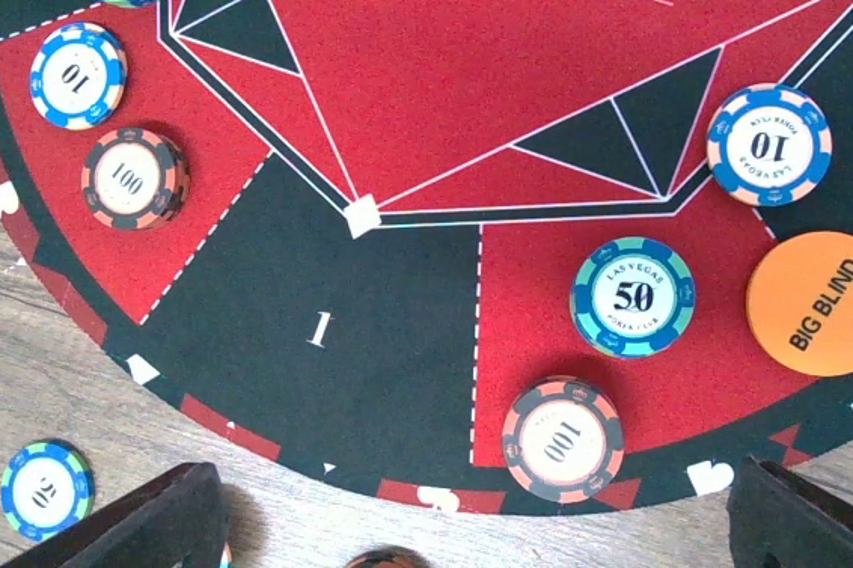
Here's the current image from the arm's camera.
### Which vertical line of a 3x3 composition grid lies farther from the orange disc @ column 825, row 300: right or left?
left

### Judging by the camera image, is 'the gripper is not to the right of the orange disc @ column 825, row 300' true or false?
true

### If you stood opposite the camera facing the lens, which side is the blue disc @ column 767, row 137 on, left or right?
left

